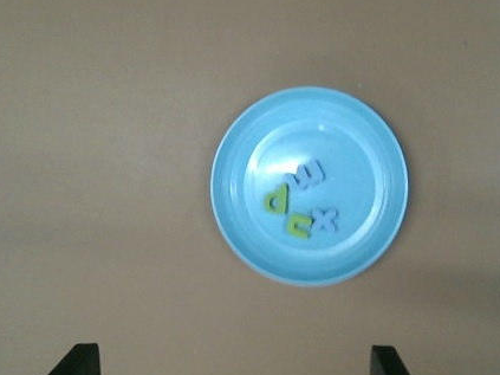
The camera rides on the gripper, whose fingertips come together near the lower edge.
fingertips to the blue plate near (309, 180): 0.329 m
